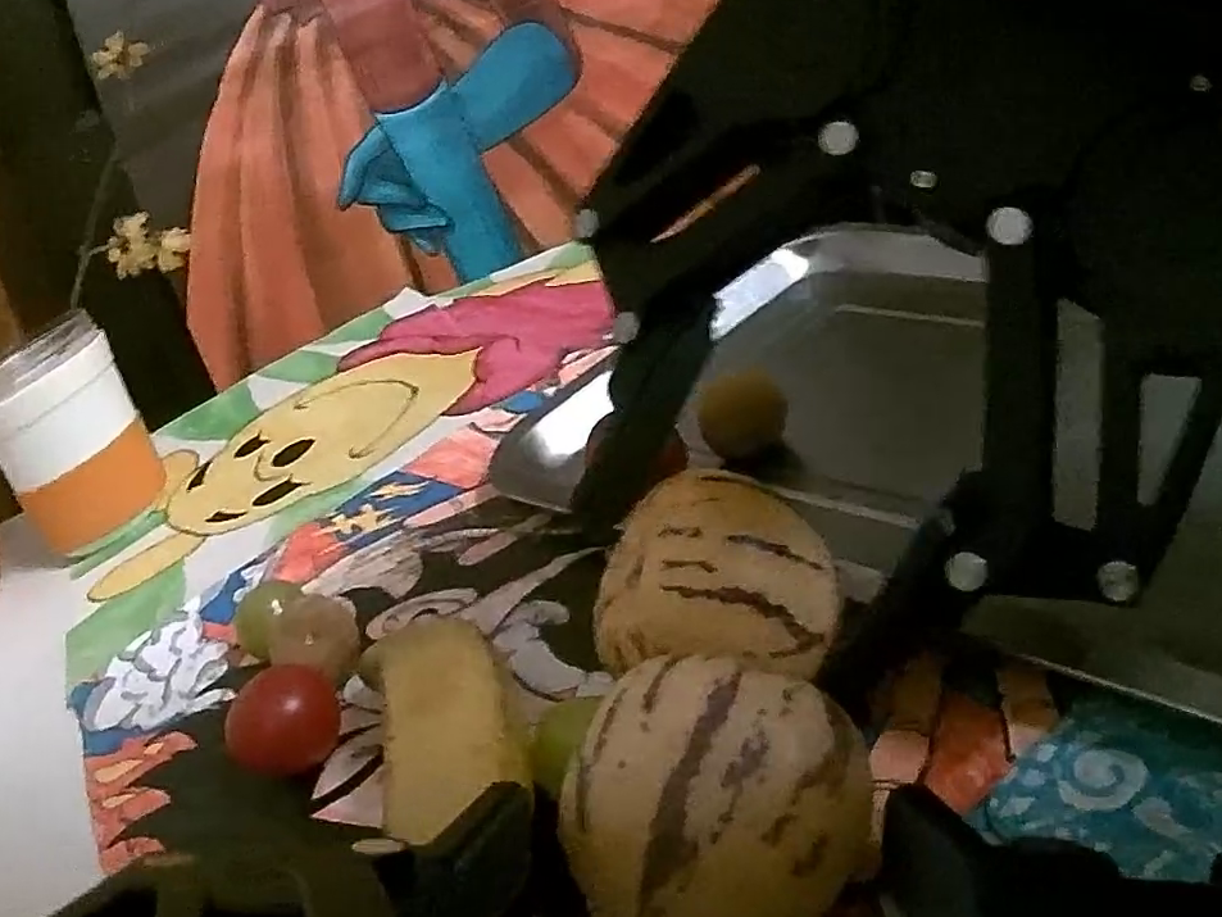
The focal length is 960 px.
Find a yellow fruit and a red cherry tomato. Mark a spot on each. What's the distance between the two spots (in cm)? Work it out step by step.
Yellow fruit: at (455, 734), depth ≈ 18.2 cm
Red cherry tomato: at (278, 722), depth ≈ 21.5 cm
Offset across the image ≈ 5.5 cm
Depth offset = 21.5 - 18.2 = 3.3 cm
Distance = √(offset across the image² + depth offset²) = √(5.5² + 3.3²) = 6.4 cm
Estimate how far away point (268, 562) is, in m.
0.322
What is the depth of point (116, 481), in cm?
40.4
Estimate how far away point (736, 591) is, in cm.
17.6
